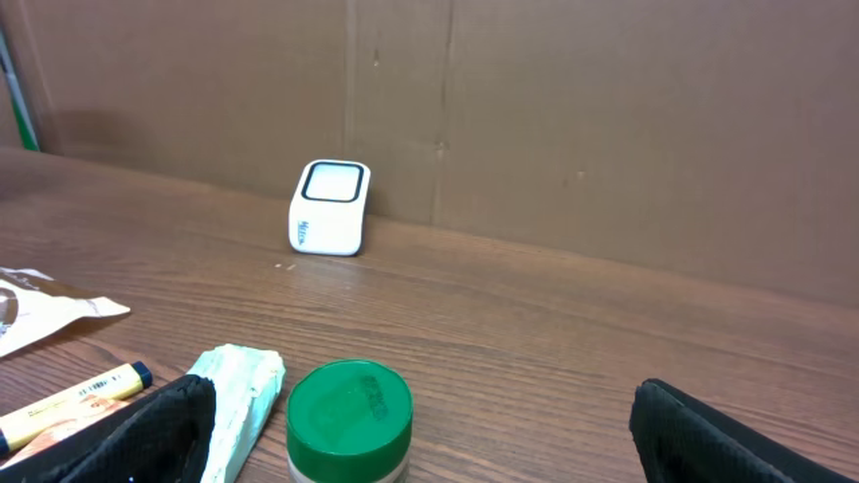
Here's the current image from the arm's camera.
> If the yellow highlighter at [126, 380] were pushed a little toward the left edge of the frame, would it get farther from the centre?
yes
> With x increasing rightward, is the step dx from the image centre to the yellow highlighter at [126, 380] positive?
no
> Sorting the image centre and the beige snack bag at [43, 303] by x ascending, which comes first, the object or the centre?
the object
